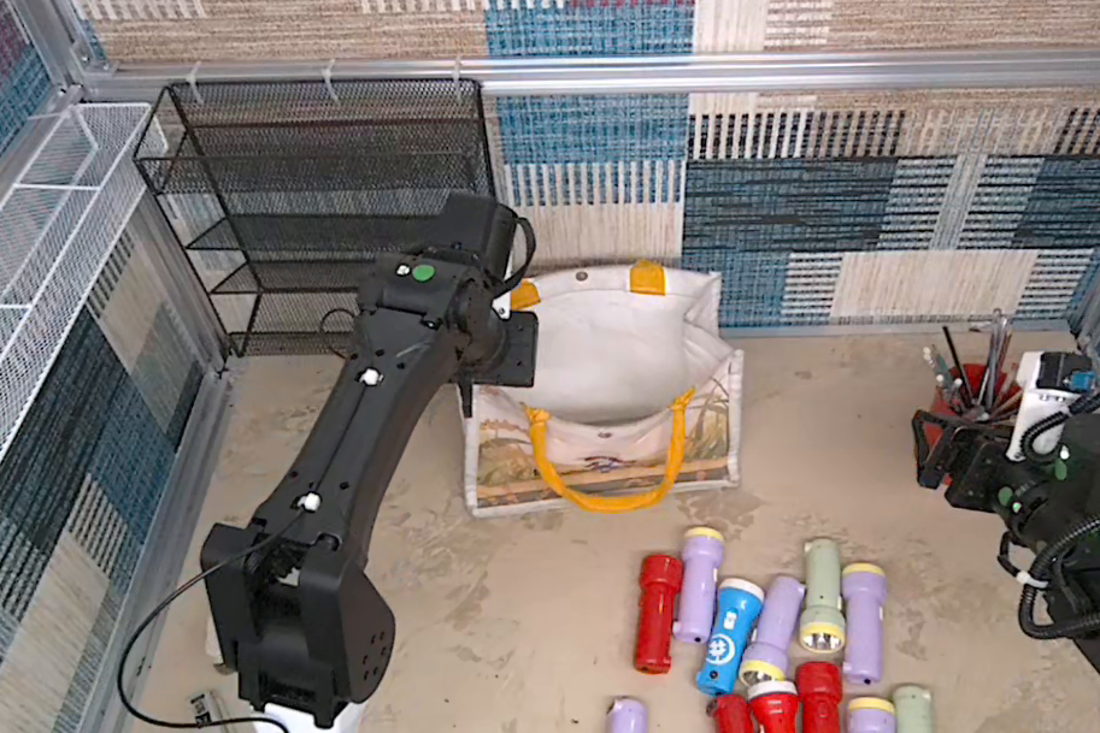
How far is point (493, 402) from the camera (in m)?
0.898
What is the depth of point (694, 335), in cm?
93.8
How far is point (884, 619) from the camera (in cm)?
94.5
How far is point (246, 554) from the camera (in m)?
0.510
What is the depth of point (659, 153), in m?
1.067
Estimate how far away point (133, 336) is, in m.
1.079
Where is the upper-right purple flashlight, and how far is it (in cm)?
(864, 584), 95.3 cm
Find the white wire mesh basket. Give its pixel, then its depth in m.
(59, 219), 0.870 m
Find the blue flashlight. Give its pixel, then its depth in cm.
(735, 622), 92.6 cm
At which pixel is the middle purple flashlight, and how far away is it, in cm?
(766, 657), 90.2 cm
